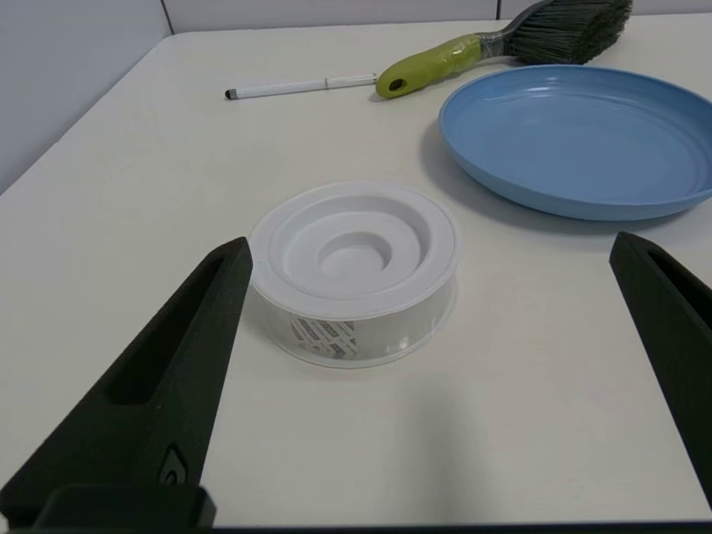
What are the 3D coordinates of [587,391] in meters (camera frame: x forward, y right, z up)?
(0.195, 0.099, -0.054)

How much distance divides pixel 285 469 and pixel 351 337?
0.190ft

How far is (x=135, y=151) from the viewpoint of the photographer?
15.51 inches

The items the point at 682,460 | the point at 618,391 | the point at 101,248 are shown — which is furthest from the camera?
the point at 101,248

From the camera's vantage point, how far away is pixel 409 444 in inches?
7.42

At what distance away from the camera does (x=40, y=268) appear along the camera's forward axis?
0.975 ft

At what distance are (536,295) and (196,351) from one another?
0.194 meters

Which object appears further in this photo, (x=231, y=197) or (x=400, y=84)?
(x=400, y=84)

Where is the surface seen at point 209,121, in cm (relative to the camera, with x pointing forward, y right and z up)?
(42.5, -12.4, 12.5)

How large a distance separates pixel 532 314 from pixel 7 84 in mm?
409

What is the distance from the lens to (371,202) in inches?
10.27

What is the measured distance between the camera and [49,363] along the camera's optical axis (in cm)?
24.1

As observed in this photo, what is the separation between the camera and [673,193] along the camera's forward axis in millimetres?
280

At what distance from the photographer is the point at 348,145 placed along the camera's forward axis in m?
0.371

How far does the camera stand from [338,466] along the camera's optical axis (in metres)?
0.186

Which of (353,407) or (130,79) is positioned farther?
(130,79)

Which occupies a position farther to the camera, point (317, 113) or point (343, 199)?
point (317, 113)

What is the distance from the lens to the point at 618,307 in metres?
0.227

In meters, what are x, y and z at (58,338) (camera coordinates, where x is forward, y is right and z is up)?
(0.253, -0.148, -0.036)

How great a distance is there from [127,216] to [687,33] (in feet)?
1.972

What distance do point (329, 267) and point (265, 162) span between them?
0.154 m

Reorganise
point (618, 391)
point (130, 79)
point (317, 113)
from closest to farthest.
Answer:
point (618, 391), point (317, 113), point (130, 79)

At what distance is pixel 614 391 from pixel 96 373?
9.23 inches
